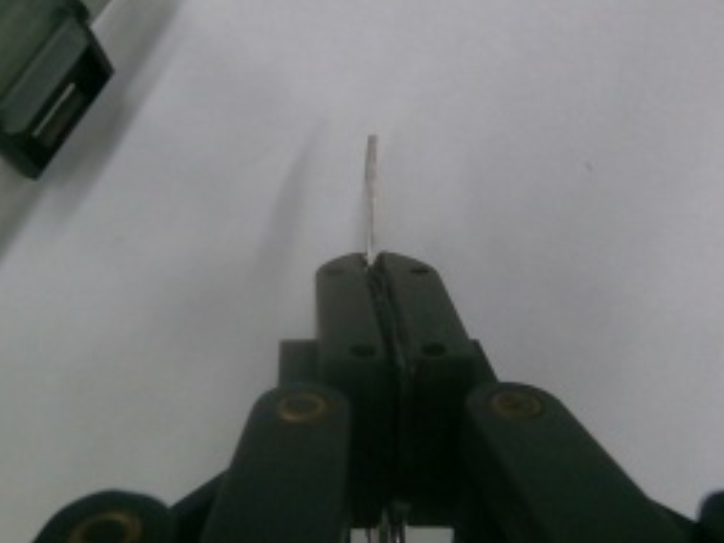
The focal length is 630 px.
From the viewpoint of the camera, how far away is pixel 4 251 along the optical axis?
0.115 meters

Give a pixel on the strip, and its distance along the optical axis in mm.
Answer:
(372, 196), 133 mm

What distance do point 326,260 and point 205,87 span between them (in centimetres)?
4.4

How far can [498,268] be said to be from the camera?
138 mm

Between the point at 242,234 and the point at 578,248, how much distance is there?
74 mm

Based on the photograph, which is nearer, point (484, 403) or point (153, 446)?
point (484, 403)

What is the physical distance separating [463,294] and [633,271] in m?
0.041

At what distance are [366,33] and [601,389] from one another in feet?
0.307

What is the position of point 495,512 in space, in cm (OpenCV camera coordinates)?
(1.3, 2.4, 6.4)

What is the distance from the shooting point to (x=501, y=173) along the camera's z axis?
0.464ft

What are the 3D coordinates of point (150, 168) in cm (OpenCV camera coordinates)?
(-4.3, -2.1, 12.4)

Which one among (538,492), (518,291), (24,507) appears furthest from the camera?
(518,291)

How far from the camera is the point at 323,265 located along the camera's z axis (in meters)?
0.121

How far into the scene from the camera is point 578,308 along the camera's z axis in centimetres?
14.1

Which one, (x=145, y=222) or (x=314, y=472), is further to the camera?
(x=145, y=222)

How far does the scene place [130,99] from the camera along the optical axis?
125 mm

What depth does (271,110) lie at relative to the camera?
13.2 centimetres

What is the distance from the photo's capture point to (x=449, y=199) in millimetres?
138
